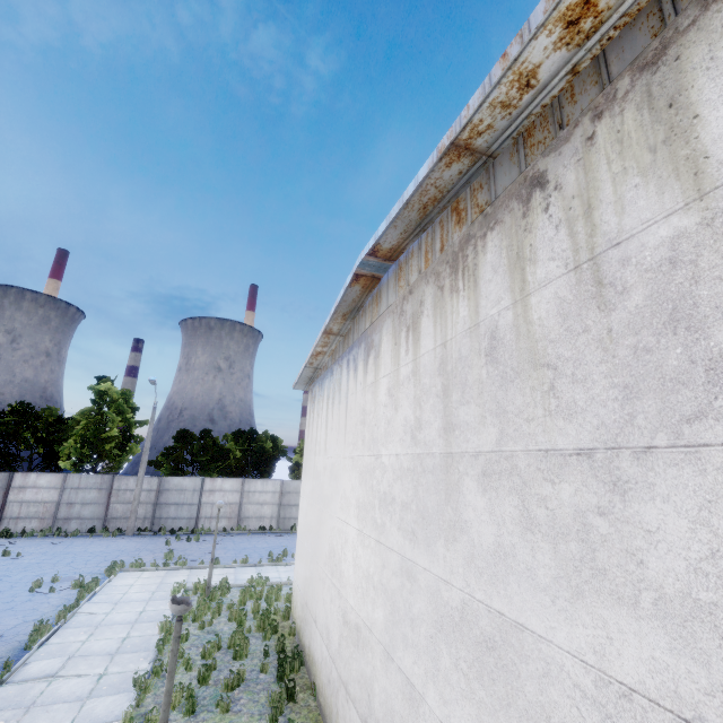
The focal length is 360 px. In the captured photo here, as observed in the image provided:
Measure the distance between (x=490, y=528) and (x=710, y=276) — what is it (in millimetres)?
2578

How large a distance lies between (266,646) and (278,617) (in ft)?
8.70

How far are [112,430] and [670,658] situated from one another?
104 feet

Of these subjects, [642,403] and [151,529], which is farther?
[151,529]

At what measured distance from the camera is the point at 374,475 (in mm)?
6426

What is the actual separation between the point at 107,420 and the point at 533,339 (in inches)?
1345

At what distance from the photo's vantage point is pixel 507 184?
381cm

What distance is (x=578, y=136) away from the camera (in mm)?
2982

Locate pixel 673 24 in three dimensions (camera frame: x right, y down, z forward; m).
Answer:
(2.03, -2.19, 2.35)

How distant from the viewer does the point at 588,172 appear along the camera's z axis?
9.36 ft

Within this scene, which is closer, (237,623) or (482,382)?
(482,382)

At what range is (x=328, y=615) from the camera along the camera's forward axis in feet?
26.4

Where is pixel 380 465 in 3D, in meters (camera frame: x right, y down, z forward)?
(0.32, 1.80, 6.22)

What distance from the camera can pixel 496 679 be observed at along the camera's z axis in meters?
3.10

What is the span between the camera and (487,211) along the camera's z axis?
161 inches

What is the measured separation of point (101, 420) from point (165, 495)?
756 cm

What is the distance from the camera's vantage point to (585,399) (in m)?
2.62

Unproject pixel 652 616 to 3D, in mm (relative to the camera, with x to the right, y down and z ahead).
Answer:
(1650, 1445, 2051)

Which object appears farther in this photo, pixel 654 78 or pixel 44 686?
pixel 44 686

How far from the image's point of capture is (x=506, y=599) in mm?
3107

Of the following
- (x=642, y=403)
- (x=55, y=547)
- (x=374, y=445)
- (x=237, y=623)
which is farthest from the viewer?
(x=55, y=547)

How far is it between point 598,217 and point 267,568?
2005cm

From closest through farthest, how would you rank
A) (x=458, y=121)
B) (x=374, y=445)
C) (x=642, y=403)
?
1. (x=642, y=403)
2. (x=458, y=121)
3. (x=374, y=445)
